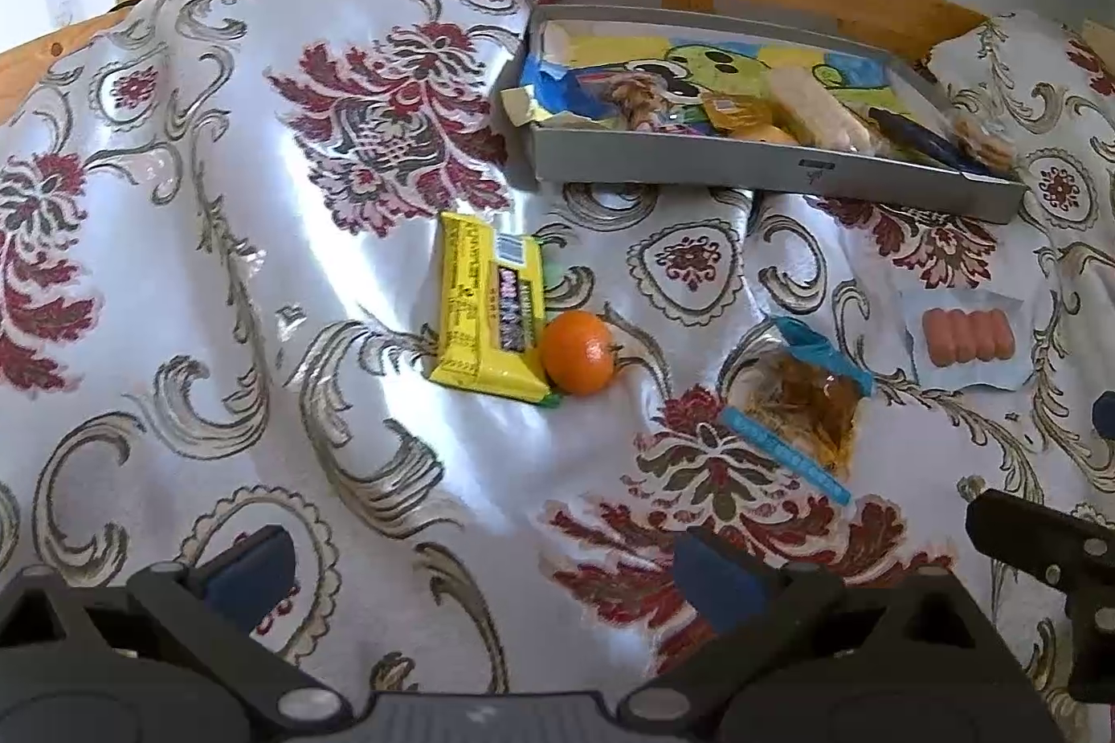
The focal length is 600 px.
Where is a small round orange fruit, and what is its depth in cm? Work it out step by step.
Position in the image: (576, 345)
Edges: (568, 311), (586, 394)
Size in the image = sqrt((586 - 568)^2 + (394 - 311)^2) = 85 px
Physical size ≈ 3.8 cm
Depth = focal length * physical size / size in the image = 600 * 3.8 / 85 = 26.8 cm
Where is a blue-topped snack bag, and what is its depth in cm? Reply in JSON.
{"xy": [794, 403], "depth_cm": 24.8}
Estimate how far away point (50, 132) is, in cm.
25.9
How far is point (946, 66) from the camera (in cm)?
35.0
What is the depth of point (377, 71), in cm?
34.0
